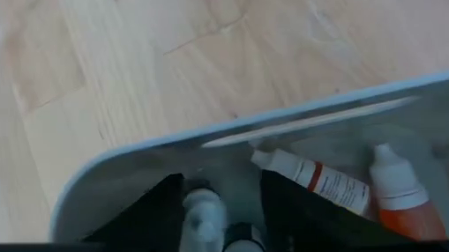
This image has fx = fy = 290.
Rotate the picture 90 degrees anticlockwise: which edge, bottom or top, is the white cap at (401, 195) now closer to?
top
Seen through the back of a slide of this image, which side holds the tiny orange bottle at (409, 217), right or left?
left
